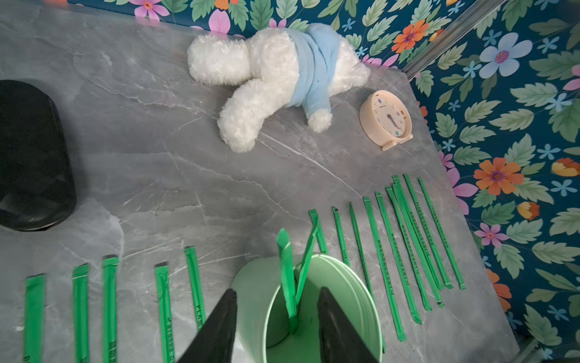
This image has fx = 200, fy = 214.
<question>Approach-axis distance from fingertips to the blue shirt at (x=309, y=68), please. A rough figure will do.</question>
<answer>297 millimetres</answer>
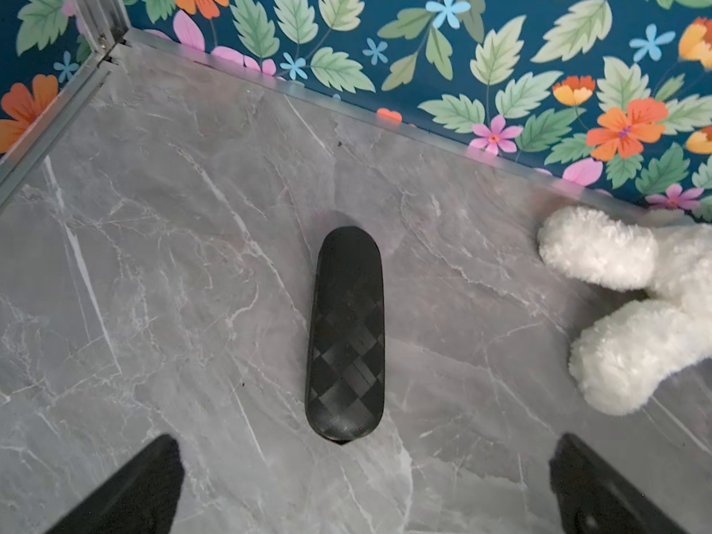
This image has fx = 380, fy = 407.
<question>Approach-axis distance from fingertips to the black oblong case at (x=346, y=334), please. A rough figure will do.</question>
<answer>171 millimetres</answer>
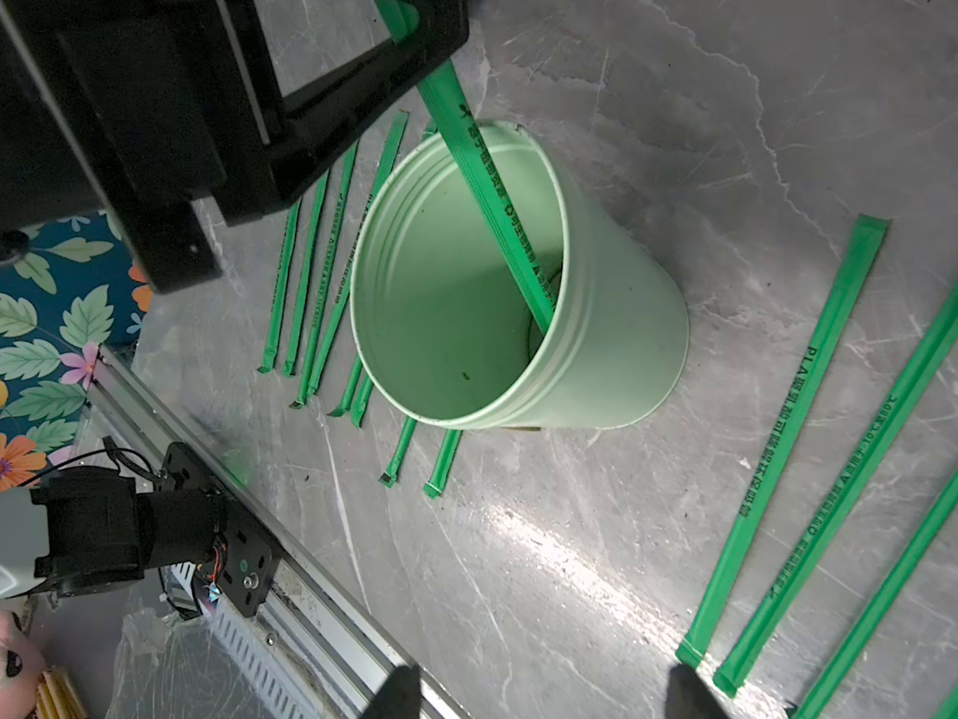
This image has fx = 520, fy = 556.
<question>Approach-axis distance from fingertips to the storage container at (x=612, y=329), please. A rough figure will do.</question>
<answer>133 millimetres</answer>
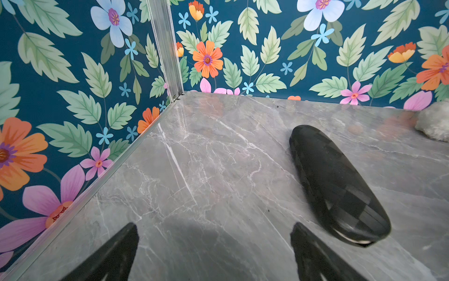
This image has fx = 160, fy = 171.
<question>Approach-axis distance from fingertips to the black oval case at (x=337, y=185), please. A rough figure will do.</question>
<answer>70 millimetres</answer>
